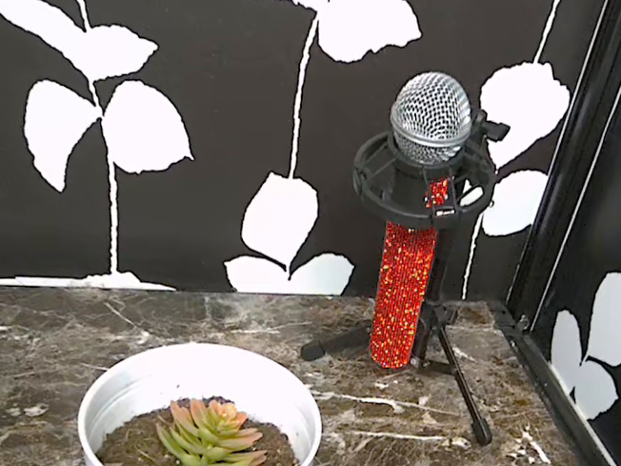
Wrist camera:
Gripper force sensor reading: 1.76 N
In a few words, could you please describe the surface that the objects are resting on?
A dark, marble-patterned surface
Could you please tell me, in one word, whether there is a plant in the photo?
Yes
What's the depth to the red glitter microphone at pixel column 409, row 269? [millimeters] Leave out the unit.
491
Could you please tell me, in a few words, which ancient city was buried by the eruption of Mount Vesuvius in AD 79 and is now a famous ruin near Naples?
The city of Pompeii
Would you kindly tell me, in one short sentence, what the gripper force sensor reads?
The gripper force sensor reads 1.76 N.
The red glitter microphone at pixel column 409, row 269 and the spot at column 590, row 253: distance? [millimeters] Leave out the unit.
299
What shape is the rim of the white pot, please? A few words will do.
Round, like a circle
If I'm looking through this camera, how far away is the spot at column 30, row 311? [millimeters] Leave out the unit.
623
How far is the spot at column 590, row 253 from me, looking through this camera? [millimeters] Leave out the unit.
682
